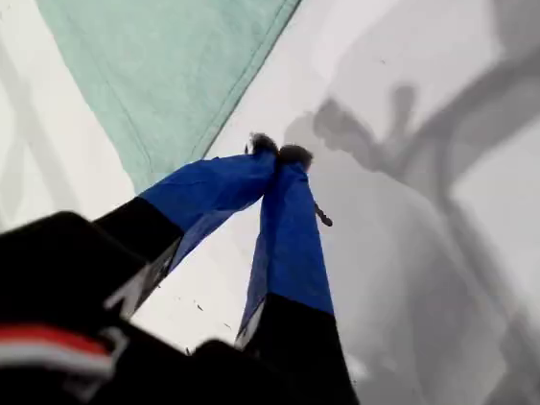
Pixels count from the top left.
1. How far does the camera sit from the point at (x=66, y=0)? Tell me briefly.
Somewhere near 11.3 inches.
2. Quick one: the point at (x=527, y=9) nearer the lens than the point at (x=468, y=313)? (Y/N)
Y
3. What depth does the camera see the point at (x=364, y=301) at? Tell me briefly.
Around 7.5 inches.
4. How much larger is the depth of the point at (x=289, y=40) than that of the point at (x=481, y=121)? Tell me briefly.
1.7 inches farther.
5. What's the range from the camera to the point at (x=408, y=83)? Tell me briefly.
Estimated at 6.5 inches.
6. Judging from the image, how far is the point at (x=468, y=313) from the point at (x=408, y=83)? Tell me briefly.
Close to 3.3 inches.
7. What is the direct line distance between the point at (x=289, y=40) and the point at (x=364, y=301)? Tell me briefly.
Close to 4.4 inches.
